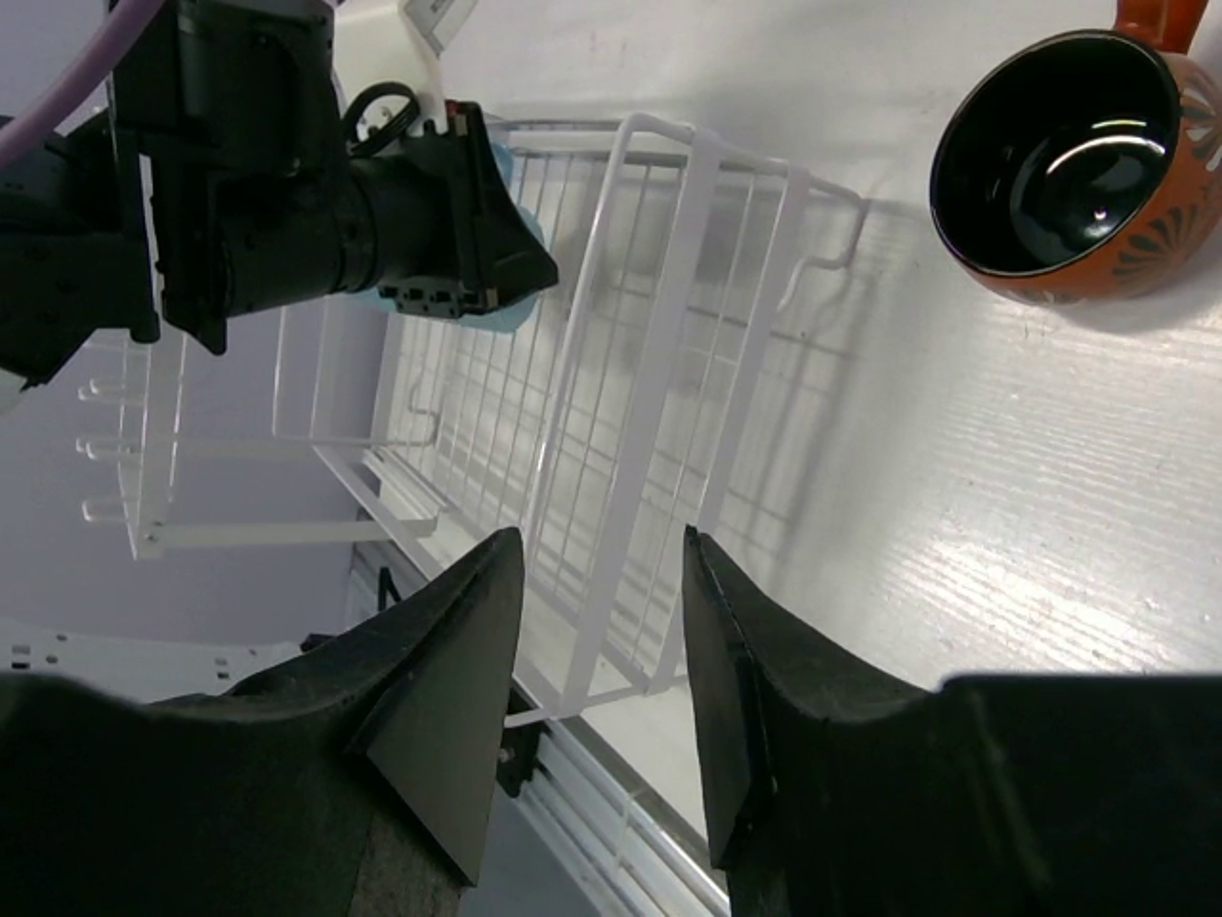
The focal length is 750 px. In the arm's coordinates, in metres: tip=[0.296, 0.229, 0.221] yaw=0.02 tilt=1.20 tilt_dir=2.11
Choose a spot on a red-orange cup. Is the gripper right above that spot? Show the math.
Red-orange cup: pixel (1079, 163)
Spot straight below the gripper: (1059, 528)
Offset right in the picture ≈ 0.021 m
Offset up in the picture ≈ 0.127 m
Picture right, in the arm's axes = (cos(yaw), sin(yaw)) = (cos(0.02), sin(0.02)) = (1.000, 0.020)
Picture up, in the arm's axes = (-sin(yaw), cos(yaw)) = (-0.020, 1.000)
Move = offset right · picture right + offset up · picture up = 0.021 · (1.000, 0.020) + 0.127 · (-0.020, 1.000) = (0.018, 0.127) m
Target = tip + move = (0.296, 0.229) + (0.018, 0.127) = (0.314, 0.356) m
Length of the move = √(0.018² + 0.127²) = 0.128 m
Lined up (within 0.02 m)? 0.128 ≥ 0.02, so no
